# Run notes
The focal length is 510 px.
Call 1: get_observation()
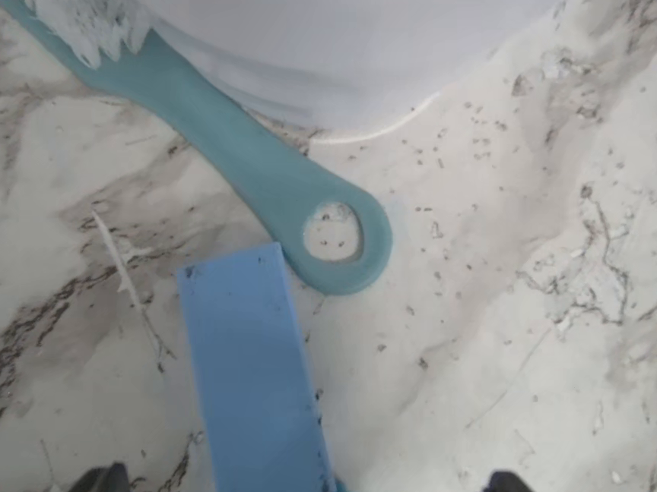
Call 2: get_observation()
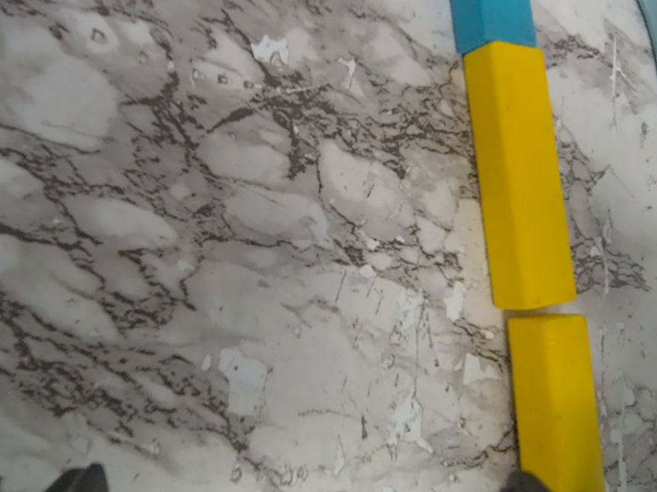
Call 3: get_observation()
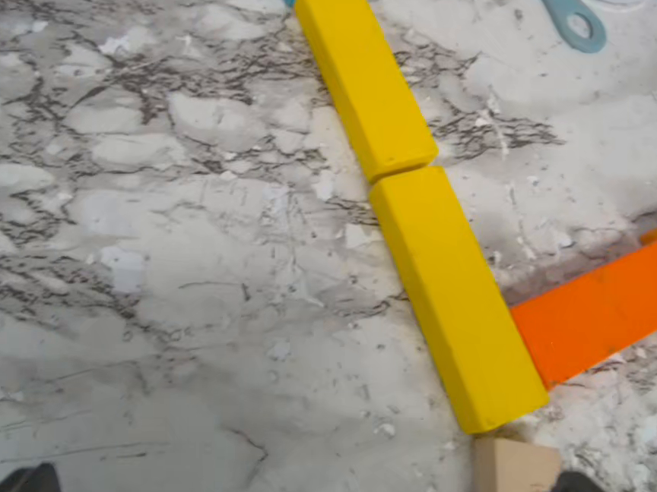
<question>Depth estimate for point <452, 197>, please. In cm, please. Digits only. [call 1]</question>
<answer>16</answer>
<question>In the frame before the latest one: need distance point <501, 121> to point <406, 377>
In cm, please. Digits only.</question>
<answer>9</answer>
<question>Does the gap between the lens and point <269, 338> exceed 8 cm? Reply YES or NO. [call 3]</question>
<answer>YES</answer>
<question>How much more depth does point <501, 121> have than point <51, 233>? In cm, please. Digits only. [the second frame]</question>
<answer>7</answer>
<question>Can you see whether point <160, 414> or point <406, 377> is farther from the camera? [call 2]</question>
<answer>point <406, 377></answer>
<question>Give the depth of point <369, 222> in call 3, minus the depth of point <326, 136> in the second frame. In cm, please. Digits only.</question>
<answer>5</answer>
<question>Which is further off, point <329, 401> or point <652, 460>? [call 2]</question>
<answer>point <652, 460></answer>
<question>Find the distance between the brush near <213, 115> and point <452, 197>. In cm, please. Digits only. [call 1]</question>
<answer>8</answer>
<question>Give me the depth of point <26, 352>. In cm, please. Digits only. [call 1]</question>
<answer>14</answer>
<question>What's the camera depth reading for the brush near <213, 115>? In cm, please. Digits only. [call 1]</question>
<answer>15</answer>
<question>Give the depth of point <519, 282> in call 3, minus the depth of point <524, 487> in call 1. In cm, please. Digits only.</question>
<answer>13</answer>
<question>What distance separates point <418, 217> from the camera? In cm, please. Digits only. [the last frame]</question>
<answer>20</answer>
